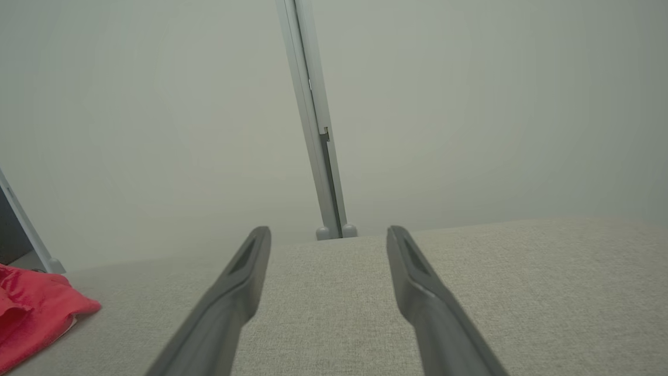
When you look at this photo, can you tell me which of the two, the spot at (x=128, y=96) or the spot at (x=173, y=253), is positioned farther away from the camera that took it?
The spot at (x=173, y=253).
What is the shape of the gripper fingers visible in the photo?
The gripper fingers are elongated and taper towards rounded tips.
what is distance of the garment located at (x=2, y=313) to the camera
27.7 cm.
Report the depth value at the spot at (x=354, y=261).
36.8 cm.
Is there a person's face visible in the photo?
No, there is no person's face visible in the photo.
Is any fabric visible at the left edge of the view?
Yes, a piece of fabric is visible at the left edge.
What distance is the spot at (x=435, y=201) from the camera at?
72.2 cm.
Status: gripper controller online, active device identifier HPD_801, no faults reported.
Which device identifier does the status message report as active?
HPD_801
